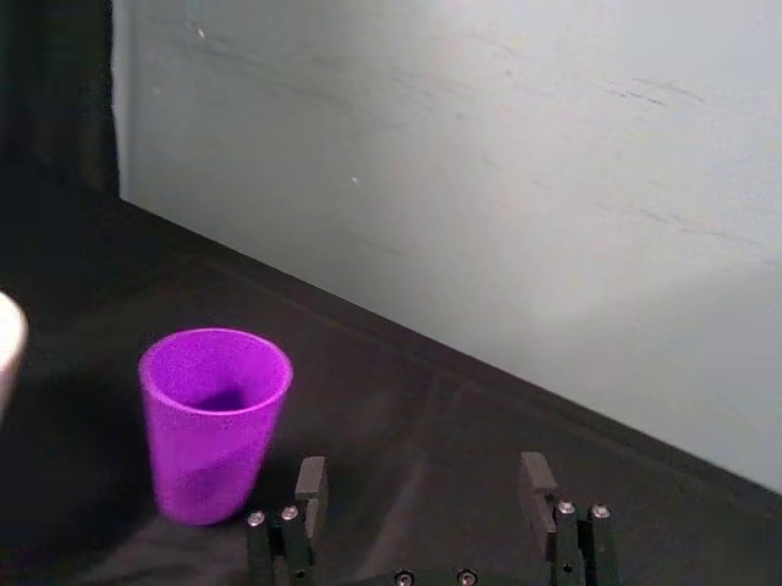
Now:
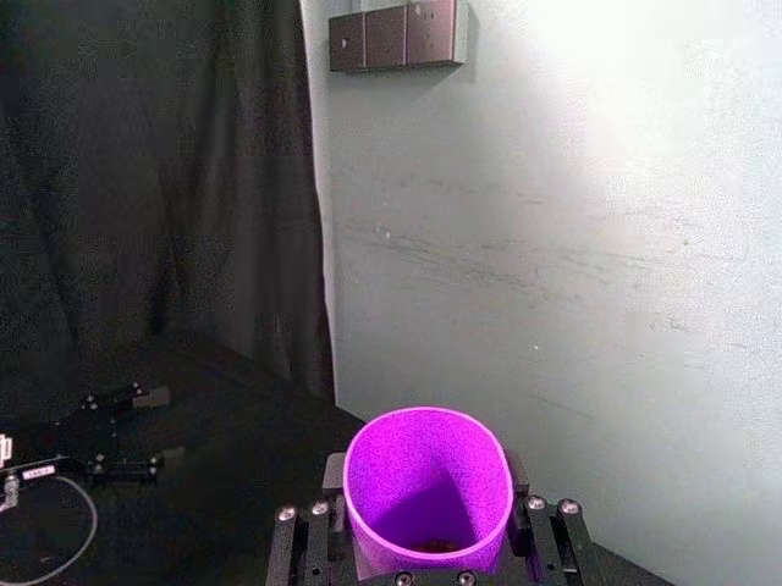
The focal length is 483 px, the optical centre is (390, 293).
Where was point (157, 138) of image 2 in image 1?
out of view
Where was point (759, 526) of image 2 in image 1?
[521, 349]
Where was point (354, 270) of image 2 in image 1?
[156, 77]
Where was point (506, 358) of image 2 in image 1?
[323, 191]
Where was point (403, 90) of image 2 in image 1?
out of view
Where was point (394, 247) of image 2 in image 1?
[207, 51]
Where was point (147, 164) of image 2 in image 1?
out of view
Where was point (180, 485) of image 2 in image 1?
out of view
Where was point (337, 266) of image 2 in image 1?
[133, 71]
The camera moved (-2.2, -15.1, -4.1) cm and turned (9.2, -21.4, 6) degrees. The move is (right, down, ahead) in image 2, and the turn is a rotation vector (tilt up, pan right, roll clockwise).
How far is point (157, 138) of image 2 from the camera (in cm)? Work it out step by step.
In image 1: out of view, so can't triangulate
Depth by eye ≈ 82.2 cm
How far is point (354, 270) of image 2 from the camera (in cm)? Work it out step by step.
In image 1: (156, 77)
Lens distortion: small
Corrected for the turn = (156, 77) rotated by (-9.2, 21.4, -6) degrees = (345, 194)
Parallax in y = 194 - 270 = -76 px
Pixels from centre = 194 - 293 = -99 px
Depth = (focal length * move down - pixels from centre * move ahead) / parallax = (483 * (-15.1) - (-99) * (-4.1)) / (-76) = (-7293.3 - 405.9) / (-76) = -7699.2 / (-76) = 101.3 cm
